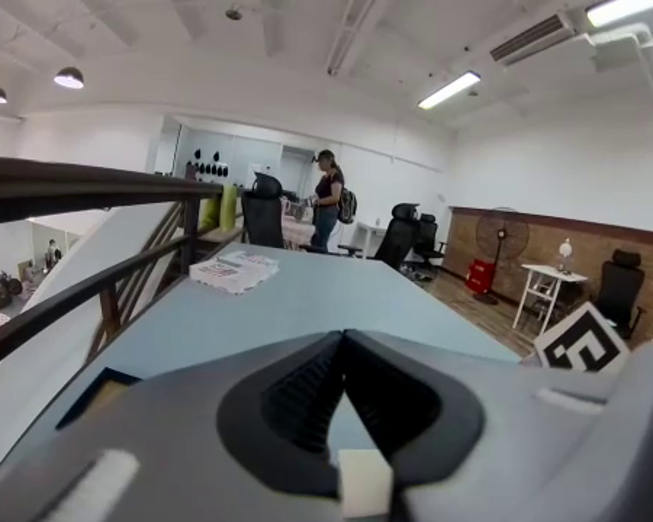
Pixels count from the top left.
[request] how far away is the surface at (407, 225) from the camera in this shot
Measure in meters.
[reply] 1.66
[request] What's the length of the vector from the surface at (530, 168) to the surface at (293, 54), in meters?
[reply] 4.22
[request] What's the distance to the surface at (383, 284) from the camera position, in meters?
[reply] 0.81
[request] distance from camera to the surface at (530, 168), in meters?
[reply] 2.28
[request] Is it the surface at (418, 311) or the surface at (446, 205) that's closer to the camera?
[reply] surface at (418, 311)
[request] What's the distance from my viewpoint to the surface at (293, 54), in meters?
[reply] 2.65
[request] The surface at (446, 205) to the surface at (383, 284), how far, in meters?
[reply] 4.17
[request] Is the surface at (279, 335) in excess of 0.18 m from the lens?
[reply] Yes.
